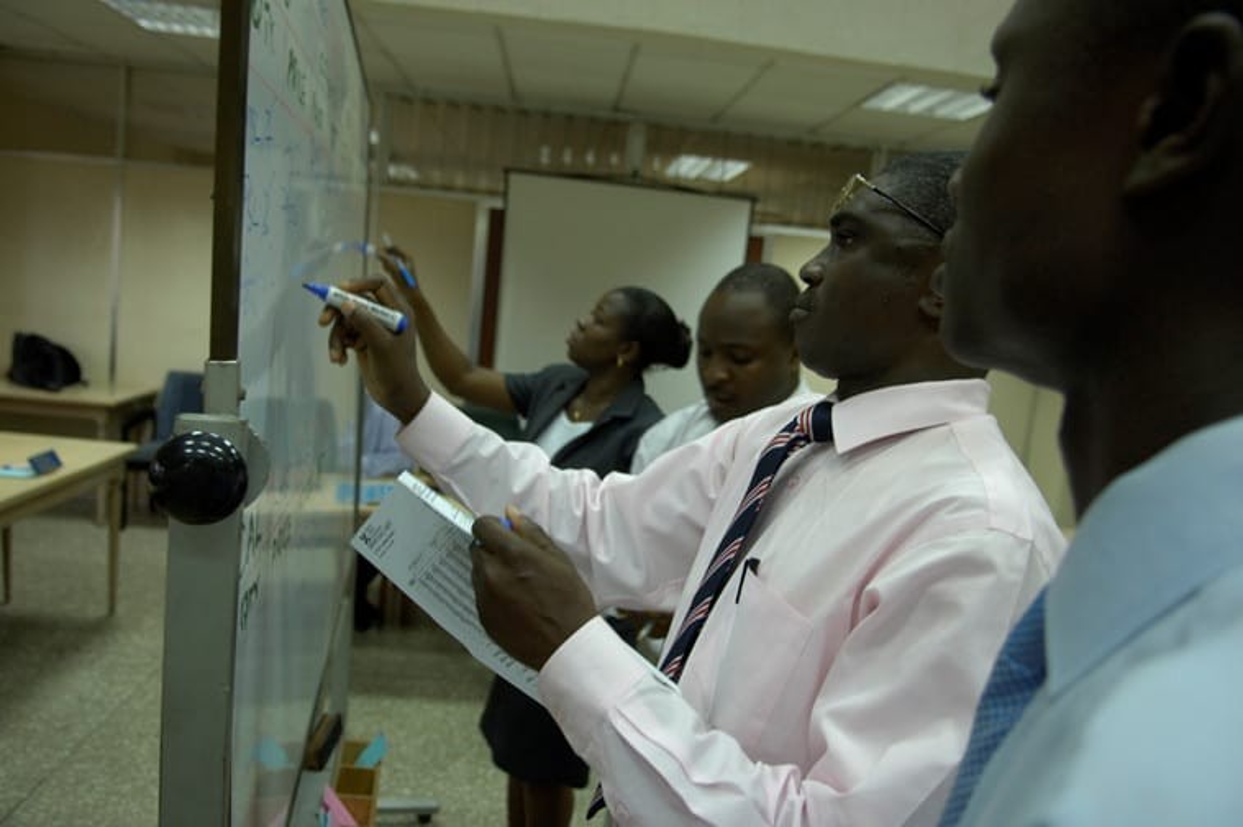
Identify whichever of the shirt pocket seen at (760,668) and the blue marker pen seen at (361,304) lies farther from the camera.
The blue marker pen
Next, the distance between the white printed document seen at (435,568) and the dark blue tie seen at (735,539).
31 cm
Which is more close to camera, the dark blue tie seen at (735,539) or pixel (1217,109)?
Pixel (1217,109)
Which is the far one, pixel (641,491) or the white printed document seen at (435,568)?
Pixel (641,491)
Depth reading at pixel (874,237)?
99 cm
